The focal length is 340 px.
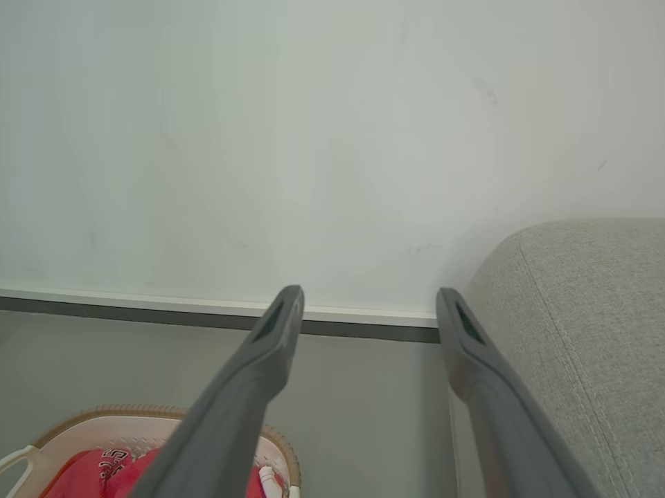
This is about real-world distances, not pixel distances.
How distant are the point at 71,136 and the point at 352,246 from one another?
1.450 ft

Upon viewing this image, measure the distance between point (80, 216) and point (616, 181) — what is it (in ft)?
2.737

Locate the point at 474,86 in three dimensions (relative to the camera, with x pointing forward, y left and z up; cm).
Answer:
(39.4, -16.7, 19.4)

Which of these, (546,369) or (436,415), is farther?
(436,415)

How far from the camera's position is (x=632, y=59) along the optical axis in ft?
1.115

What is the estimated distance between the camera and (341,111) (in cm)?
44.3

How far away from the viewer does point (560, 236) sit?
11.57 inches

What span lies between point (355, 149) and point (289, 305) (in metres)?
0.396

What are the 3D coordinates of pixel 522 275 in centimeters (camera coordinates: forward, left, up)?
(28.2, -16.9, -2.3)

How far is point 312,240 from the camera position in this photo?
557 mm

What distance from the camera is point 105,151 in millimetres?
543

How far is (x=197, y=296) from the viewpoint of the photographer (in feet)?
2.217

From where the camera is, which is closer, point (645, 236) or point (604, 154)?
point (645, 236)

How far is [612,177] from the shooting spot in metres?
0.407

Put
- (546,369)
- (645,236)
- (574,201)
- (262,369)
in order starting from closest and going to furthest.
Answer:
(262,369) → (546,369) → (645,236) → (574,201)

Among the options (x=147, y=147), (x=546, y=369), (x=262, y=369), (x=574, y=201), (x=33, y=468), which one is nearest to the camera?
(x=262, y=369)

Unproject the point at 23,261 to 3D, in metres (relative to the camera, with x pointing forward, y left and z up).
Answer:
(0.715, 0.607, -0.026)

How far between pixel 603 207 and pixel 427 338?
1.177ft

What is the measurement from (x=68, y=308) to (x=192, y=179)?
0.474m

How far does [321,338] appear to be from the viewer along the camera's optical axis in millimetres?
658

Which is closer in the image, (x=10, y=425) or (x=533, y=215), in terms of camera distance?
(x=533, y=215)

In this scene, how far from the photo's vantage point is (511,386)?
0.066 m

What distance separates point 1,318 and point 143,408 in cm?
63.4
